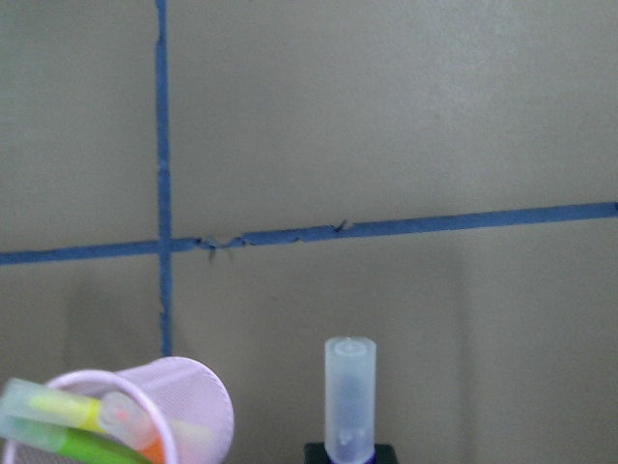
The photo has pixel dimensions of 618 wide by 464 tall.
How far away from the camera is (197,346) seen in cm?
31.4

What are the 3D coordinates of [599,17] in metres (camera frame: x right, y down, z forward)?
(0.199, -0.147, 0.306)

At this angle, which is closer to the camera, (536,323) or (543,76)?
(536,323)

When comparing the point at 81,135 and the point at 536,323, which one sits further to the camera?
the point at 81,135

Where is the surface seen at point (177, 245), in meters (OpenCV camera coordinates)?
(-0.098, 0.011, 0.328)

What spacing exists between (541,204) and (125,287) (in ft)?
0.97

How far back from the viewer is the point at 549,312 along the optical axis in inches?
11.11

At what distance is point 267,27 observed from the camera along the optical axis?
1.132 feet

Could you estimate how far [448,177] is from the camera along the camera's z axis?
1.001ft

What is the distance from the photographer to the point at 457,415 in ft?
0.92

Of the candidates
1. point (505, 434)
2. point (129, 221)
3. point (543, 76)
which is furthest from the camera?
point (129, 221)

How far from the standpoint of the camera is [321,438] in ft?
0.96

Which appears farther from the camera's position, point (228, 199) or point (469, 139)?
point (228, 199)

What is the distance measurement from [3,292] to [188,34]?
0.25m

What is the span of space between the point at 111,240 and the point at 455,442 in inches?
10.93

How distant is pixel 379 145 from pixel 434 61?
0.07m

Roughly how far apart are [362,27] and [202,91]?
13.1cm

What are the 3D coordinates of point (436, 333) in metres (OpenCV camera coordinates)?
(0.082, 0.067, 0.291)

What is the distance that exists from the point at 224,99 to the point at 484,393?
27.5 cm

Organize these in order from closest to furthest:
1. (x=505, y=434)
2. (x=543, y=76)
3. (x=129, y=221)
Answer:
1. (x=505, y=434)
2. (x=543, y=76)
3. (x=129, y=221)

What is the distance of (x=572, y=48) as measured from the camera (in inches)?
12.05

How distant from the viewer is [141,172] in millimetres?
342

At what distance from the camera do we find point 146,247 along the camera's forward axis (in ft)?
1.09
